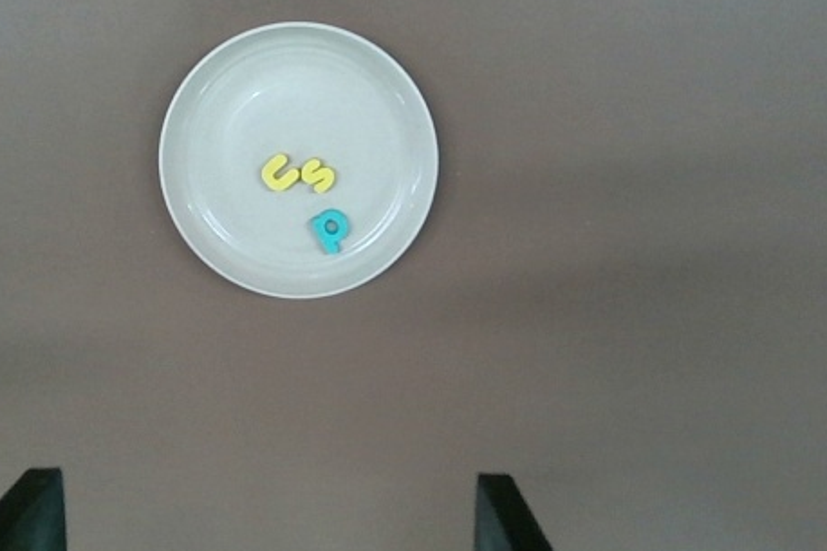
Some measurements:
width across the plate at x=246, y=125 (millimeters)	201
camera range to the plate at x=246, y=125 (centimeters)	51
